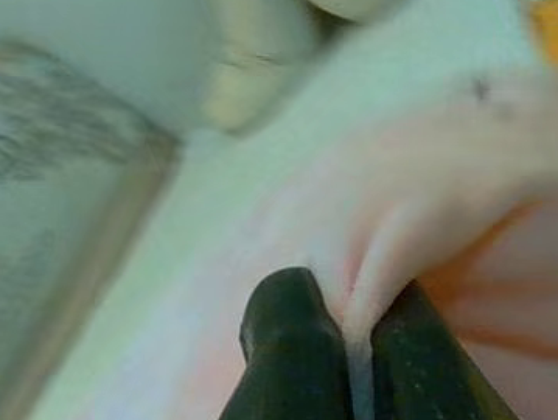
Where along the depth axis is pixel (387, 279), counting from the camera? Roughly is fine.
roughly 9 cm
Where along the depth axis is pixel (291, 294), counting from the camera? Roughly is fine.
roughly 8 cm
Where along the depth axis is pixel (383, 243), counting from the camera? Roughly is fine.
roughly 9 cm
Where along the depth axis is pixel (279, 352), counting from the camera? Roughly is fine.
roughly 7 cm
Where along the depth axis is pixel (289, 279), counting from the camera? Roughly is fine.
roughly 9 cm
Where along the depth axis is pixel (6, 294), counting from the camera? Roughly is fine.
roughly 101 cm
